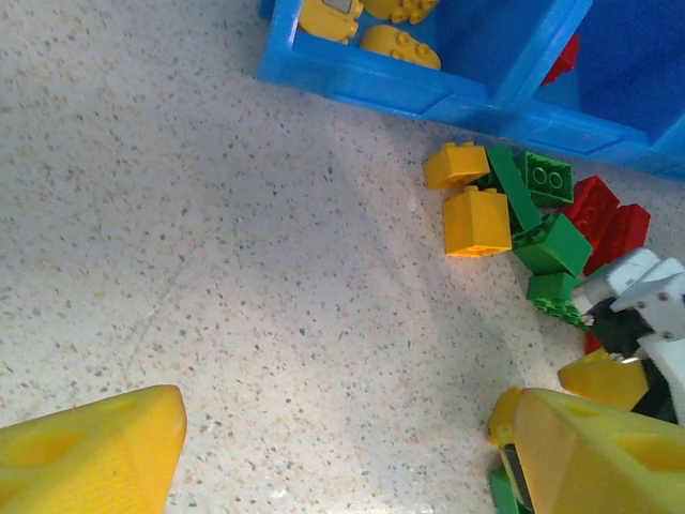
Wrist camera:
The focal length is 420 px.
(1) Would nudging the small yellow brick @ 474,214 a little to the left in the camera's view make the gap between the small yellow brick @ 474,214 and the gripper larger or smaller?
Solution: smaller
(2) Which side of the photo, top or bottom, should a crop start from so that the small yellow brick @ 474,214 disappears before the yellow lego @ 383,40?
Solution: bottom
(3) To swap the yellow lego @ 383,40 and the green brick @ 552,248, which way should someone at the camera slide the green brick @ 552,248, right or left?
Solution: left
